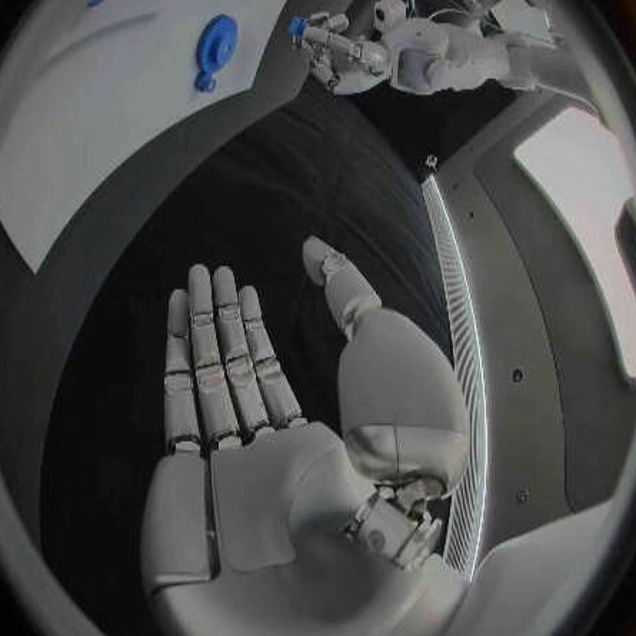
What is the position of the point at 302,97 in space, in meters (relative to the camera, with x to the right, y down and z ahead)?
(-0.115, -1.545, 1.262)

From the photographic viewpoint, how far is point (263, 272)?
59.9 centimetres

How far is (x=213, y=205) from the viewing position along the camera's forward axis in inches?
22.06

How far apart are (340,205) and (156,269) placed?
89.9 centimetres

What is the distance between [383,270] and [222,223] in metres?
0.827

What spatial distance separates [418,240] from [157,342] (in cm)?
186.6

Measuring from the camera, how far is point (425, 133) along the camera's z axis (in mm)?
2173

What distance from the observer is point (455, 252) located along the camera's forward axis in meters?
1.778

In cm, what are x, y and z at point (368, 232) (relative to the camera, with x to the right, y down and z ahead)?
(29.3, -39.8, 105.9)

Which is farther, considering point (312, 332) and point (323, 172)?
point (323, 172)

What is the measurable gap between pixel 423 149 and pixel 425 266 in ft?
6.941

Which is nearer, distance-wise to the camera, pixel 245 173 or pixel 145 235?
pixel 145 235

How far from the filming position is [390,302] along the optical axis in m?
0.970

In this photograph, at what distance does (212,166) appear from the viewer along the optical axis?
59.6cm

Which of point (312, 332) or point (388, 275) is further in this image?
point (388, 275)

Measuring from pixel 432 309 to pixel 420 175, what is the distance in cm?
242.0

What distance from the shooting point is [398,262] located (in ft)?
3.837

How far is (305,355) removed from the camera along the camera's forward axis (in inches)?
23.41

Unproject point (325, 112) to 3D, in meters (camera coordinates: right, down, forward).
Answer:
(0.087, -1.525, 1.396)

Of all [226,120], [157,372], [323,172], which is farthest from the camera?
[323,172]

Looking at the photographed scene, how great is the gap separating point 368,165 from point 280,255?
1328 millimetres

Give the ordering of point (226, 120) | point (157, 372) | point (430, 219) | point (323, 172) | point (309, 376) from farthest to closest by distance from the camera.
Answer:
point (430, 219) → point (323, 172) → point (309, 376) → point (157, 372) → point (226, 120)

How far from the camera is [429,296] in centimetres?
133.8
